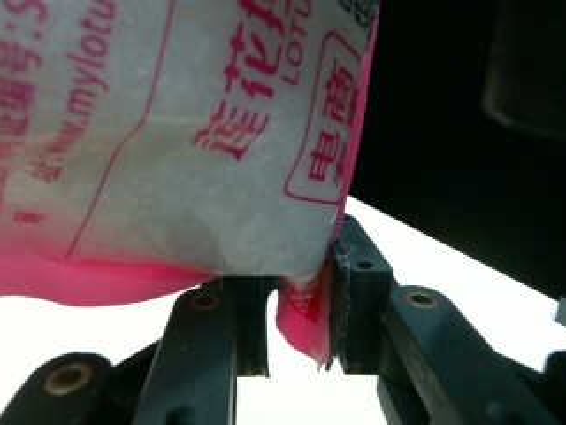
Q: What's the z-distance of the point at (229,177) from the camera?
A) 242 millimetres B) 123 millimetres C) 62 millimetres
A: C)
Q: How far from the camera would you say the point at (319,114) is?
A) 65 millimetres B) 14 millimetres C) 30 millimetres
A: A)
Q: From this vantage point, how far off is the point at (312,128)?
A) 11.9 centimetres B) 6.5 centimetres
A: B)
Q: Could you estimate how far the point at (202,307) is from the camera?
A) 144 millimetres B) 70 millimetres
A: B)
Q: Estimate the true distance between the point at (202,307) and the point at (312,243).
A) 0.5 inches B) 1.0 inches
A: B)
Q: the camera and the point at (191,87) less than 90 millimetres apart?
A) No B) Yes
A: B)
